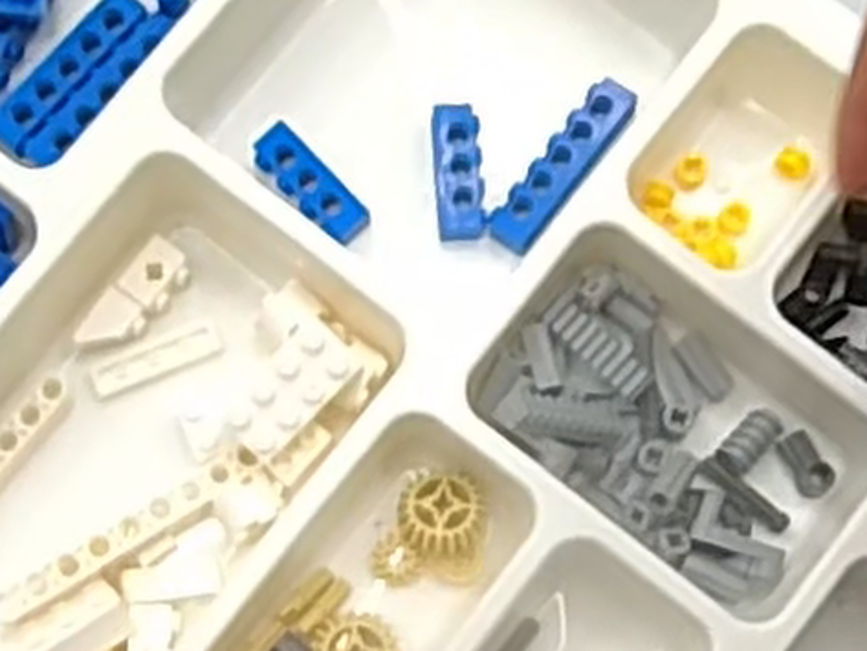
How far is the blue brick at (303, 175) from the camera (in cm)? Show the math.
Opposite edges: (258, 136), (359, 237)
Real size ≈ 3.5 cm
Size in the image = √((359 − 258)² + (237 − 136)²) = 143 px
Focal length ≈ 1370 px
Distance from the camera = focal length × real size ÷ size in the image = 1370 × 3.5 ÷ 143 = 33.5 cm
